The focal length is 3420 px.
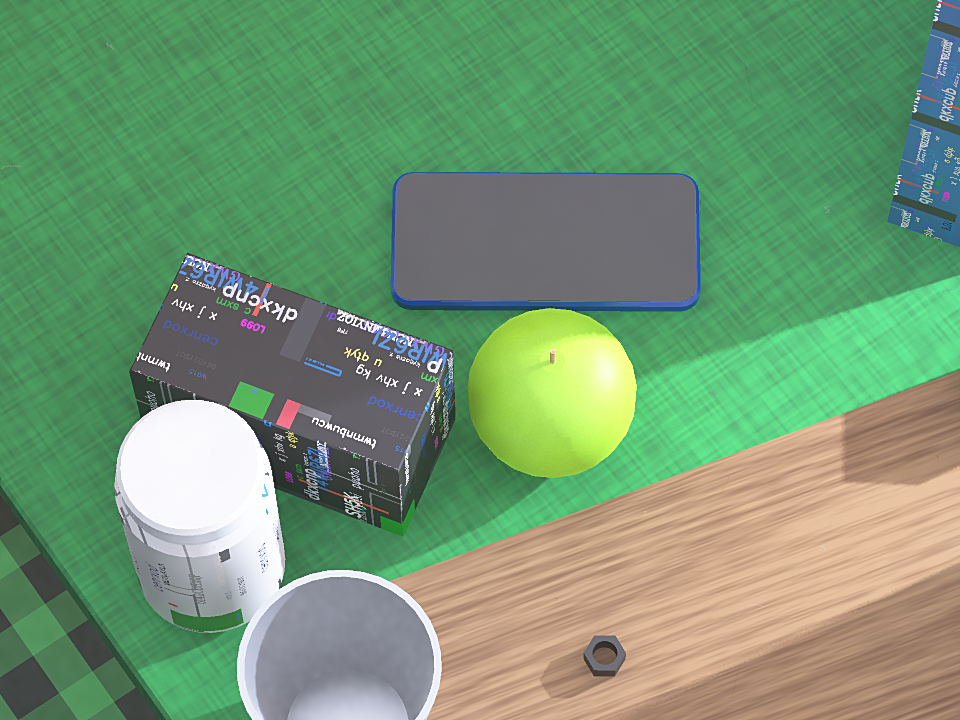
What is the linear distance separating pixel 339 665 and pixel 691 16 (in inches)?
14.43

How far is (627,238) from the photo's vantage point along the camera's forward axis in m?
1.57

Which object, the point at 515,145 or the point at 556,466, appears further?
the point at 515,145

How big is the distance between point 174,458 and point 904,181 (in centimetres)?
36.5

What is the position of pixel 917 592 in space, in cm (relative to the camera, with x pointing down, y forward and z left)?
(10.3, 150.9, -19.3)

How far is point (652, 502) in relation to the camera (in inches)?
60.13

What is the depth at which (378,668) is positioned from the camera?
4.868 feet

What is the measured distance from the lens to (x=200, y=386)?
1.47 metres

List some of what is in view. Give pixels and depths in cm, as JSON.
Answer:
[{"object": "jar", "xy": [200, 515], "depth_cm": 139.9}, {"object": "box", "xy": [305, 388], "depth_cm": 146.8}]

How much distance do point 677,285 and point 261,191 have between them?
20.0 cm

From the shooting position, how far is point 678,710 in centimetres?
148.7

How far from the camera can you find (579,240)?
1573mm

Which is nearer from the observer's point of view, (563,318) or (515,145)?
(563,318)

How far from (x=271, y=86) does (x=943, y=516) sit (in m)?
0.38

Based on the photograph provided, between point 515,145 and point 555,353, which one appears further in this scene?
point 515,145

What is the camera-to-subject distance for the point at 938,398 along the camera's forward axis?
1.55 metres

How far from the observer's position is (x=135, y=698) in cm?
218.1

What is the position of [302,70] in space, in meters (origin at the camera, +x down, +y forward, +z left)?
(-0.137, 1.619, 0.084)
